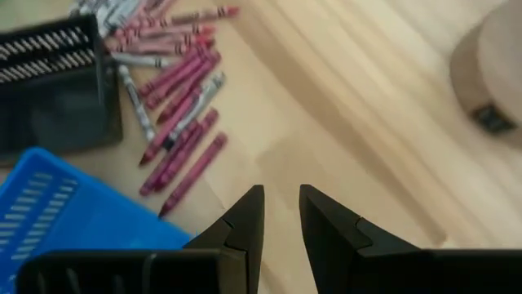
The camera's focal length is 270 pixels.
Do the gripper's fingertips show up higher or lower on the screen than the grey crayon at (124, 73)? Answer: Lower
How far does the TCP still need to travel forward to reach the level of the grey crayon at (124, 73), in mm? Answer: ~174 millimeters
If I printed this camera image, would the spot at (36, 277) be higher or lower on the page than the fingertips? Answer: Lower
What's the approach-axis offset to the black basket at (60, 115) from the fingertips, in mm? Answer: ~158 millimeters
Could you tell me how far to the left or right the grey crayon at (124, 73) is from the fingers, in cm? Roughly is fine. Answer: 15 centimeters left
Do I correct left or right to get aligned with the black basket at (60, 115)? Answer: Left
